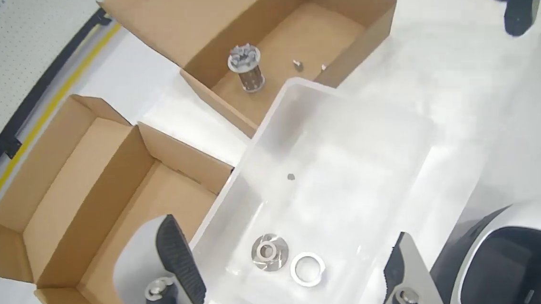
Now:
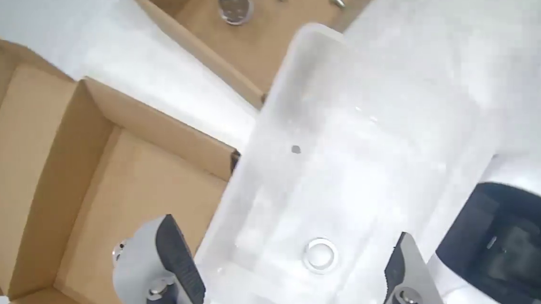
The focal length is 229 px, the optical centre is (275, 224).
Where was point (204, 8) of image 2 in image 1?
[231, 82]
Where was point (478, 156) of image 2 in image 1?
[464, 179]
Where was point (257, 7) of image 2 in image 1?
[267, 80]
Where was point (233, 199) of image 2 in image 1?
[226, 202]
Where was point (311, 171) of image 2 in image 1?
[303, 194]
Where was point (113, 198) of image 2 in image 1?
[142, 214]
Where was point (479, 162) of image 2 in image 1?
[466, 184]
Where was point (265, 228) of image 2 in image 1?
[259, 243]
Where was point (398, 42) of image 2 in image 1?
[377, 94]
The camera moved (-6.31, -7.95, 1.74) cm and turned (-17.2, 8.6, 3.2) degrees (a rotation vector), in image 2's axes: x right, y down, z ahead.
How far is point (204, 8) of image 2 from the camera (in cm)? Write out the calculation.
Same point in image 1: (231, 82)
Lens distortion: too large to triangulate
Depth ≈ 29.4 cm
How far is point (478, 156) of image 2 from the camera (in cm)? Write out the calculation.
Same point in image 1: (464, 179)
Lens distortion: too large to triangulate
Depth ≈ 29.8 cm
